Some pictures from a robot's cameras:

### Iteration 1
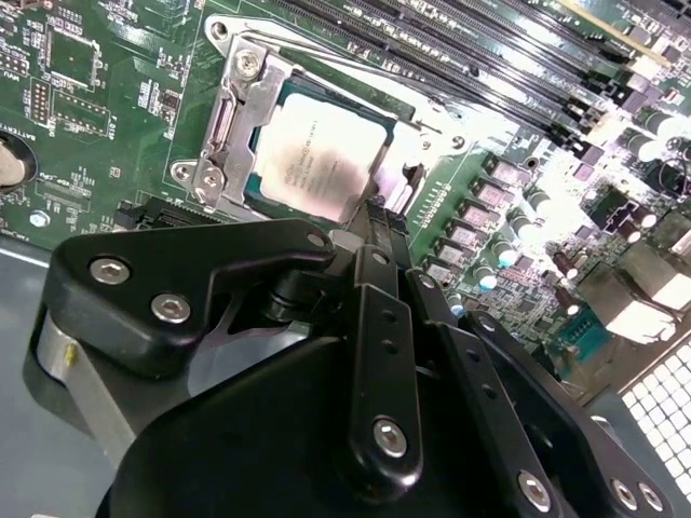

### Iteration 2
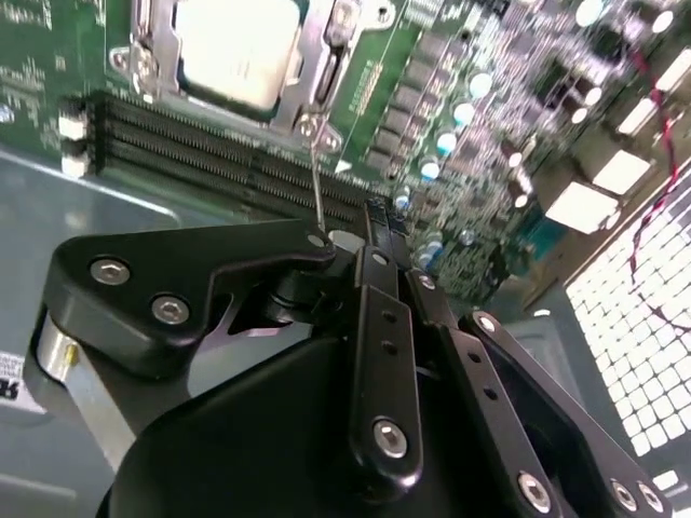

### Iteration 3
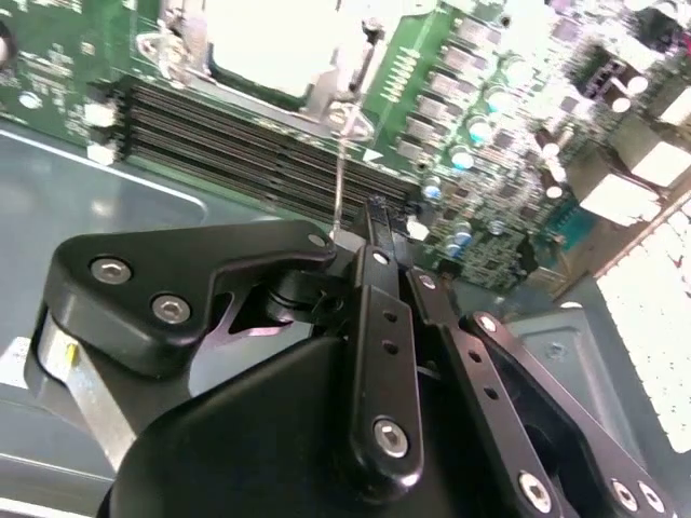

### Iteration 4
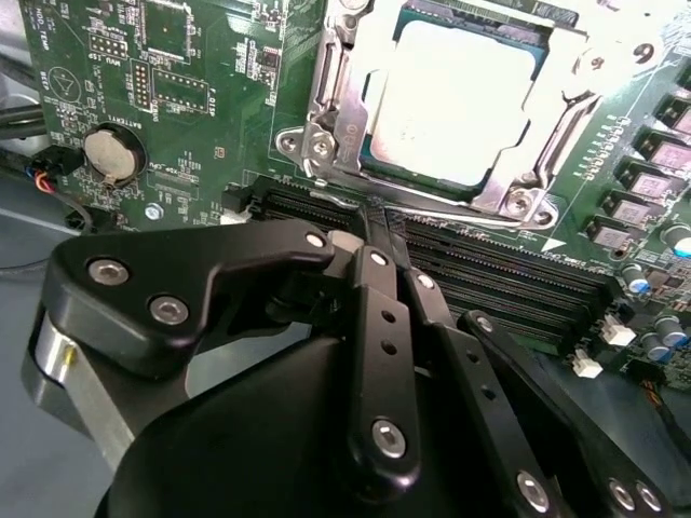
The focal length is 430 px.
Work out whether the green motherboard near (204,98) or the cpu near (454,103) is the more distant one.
green motherboard
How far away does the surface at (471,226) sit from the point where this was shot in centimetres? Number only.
15.8
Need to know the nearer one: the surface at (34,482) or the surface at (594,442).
surface at (594,442)
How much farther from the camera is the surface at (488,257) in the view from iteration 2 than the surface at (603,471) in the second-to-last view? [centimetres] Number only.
14.9
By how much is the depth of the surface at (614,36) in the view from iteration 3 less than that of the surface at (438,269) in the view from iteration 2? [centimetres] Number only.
8.1
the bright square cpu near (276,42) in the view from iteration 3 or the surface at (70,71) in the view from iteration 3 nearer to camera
bright square cpu near (276,42) in the view from iteration 3
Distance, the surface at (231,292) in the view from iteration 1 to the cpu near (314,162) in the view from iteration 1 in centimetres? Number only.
8.0
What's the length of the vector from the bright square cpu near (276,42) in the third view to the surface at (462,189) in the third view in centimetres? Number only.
10.4
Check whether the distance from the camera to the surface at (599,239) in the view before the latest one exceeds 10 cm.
yes
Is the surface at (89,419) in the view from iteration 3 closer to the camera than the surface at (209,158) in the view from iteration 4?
yes
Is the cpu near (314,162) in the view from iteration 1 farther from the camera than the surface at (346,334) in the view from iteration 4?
yes
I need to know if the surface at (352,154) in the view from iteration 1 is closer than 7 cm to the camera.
no
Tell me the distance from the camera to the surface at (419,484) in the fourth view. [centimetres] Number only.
6.6
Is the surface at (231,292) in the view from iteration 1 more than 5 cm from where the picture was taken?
yes
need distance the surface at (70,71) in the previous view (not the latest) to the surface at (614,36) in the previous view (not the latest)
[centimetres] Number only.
21.9
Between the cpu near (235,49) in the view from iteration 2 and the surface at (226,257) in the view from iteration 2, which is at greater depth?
cpu near (235,49) in the view from iteration 2
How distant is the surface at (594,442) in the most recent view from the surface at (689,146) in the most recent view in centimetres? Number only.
9.6
